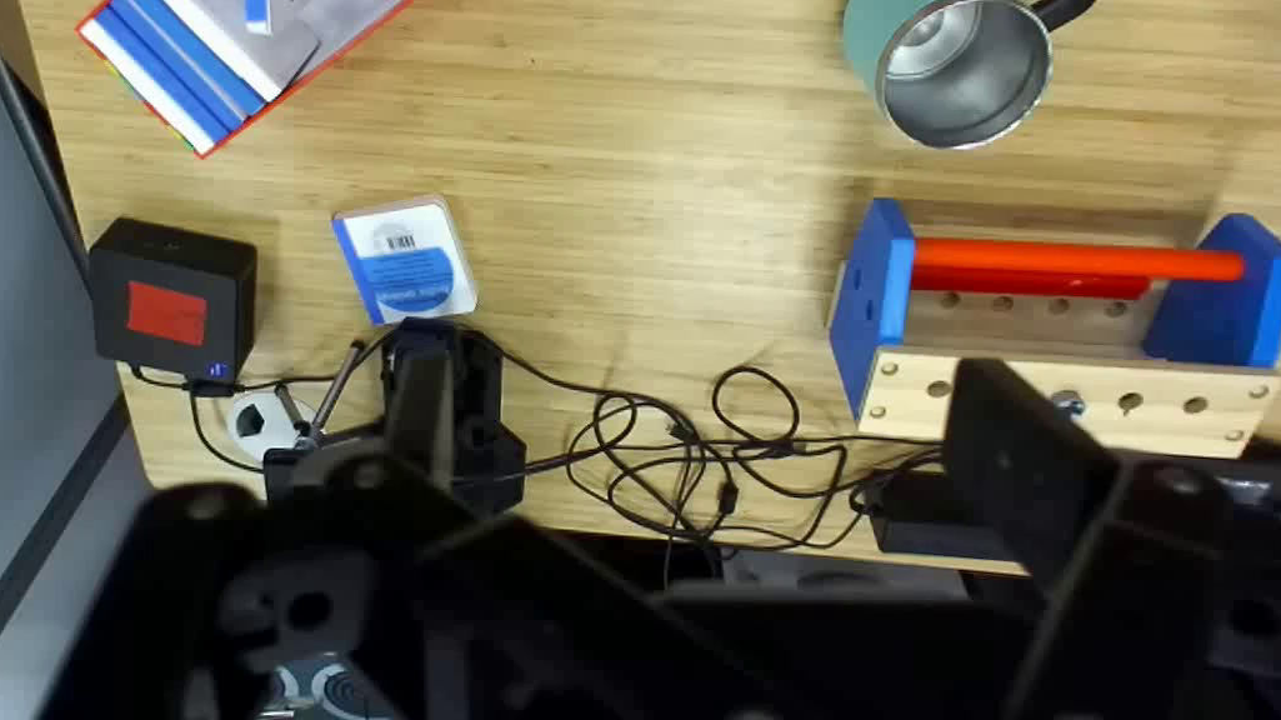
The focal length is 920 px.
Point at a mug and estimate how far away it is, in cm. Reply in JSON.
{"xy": [947, 40], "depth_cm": 60.0}
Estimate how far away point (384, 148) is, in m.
0.70
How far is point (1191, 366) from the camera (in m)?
0.59
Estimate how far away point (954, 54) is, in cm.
60.2
